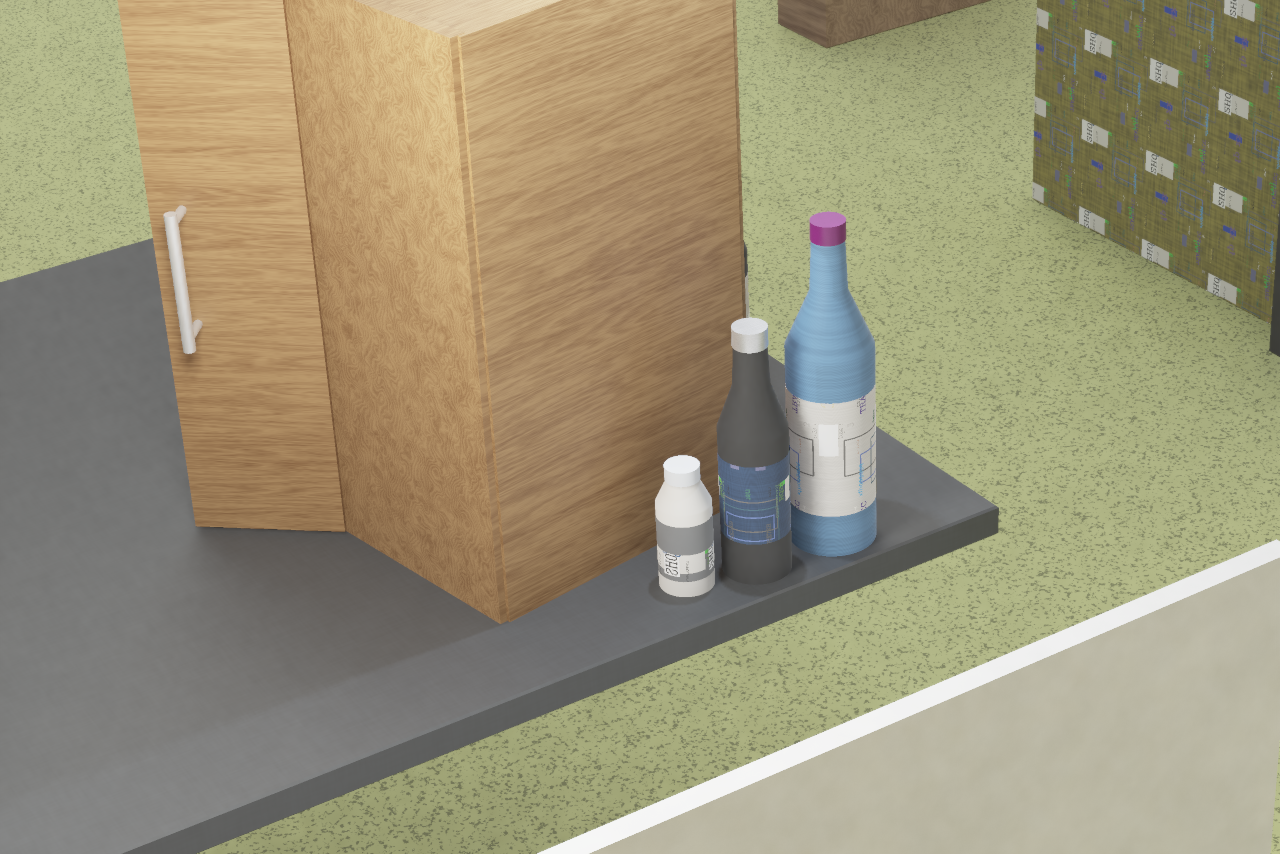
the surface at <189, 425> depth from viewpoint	2.42 m
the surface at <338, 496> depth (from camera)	2.44 m
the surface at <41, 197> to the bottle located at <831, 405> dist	2.73 m
